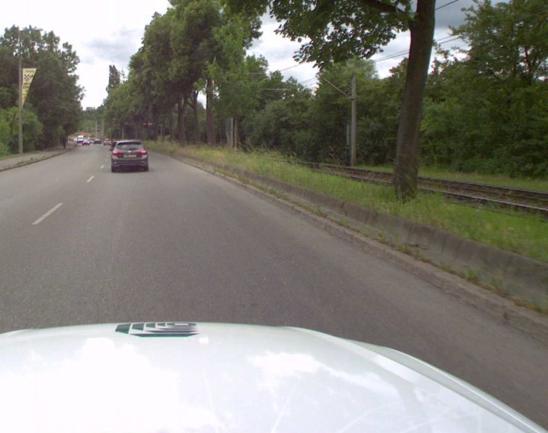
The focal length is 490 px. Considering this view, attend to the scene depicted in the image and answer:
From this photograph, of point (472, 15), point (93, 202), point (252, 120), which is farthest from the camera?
point (252, 120)

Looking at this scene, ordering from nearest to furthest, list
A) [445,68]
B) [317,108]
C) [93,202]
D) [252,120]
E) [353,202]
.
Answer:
[353,202]
[93,202]
[445,68]
[317,108]
[252,120]

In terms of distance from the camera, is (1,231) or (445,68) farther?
(445,68)

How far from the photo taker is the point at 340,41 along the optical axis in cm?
1367

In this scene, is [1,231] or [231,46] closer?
[1,231]

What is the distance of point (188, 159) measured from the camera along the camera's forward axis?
30193 mm

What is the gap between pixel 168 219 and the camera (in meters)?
9.24

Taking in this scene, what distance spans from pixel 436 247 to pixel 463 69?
25.7m

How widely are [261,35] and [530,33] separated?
619 inches

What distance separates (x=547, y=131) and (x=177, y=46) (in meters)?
21.1

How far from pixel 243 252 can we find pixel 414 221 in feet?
7.33

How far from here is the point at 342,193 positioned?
11.0m

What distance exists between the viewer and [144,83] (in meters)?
39.7

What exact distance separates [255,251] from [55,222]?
3.95 metres

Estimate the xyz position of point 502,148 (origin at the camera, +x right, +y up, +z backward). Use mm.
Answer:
(11273, 3706, -29047)

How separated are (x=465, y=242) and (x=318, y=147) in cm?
4467

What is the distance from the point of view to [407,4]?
33.9 ft

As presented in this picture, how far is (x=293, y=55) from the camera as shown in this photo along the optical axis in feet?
42.7

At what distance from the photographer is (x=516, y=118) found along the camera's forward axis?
28593 mm

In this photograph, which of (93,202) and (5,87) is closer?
(93,202)

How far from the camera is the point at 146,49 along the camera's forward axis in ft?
115

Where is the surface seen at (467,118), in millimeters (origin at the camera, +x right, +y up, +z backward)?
(10868, 5872, -32260)

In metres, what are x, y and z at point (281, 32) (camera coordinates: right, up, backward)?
(0.20, 5.84, -15.88)
